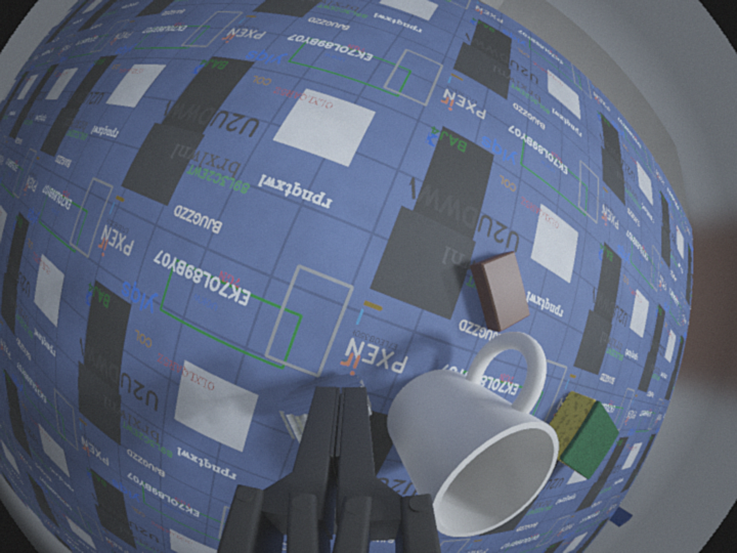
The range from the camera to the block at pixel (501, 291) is 15.8 cm.
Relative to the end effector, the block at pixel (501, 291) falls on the right.
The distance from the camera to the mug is 9.7 cm.
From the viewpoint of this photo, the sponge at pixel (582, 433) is 14.6 cm away.
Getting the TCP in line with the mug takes 5.1 cm right and 1.2 cm down.
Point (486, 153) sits 19.9 cm from the gripper's fingertips.
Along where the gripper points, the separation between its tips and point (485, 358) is 4.5 cm.
